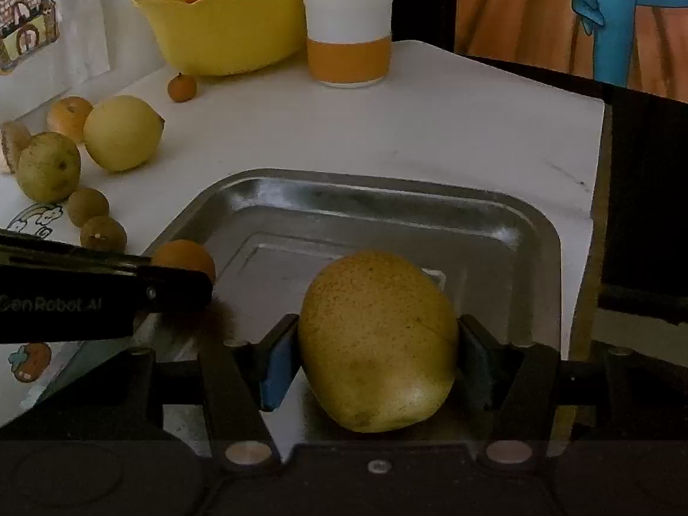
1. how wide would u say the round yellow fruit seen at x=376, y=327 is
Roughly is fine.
5 cm.
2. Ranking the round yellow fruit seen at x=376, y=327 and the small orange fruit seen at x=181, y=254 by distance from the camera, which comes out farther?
The small orange fruit.
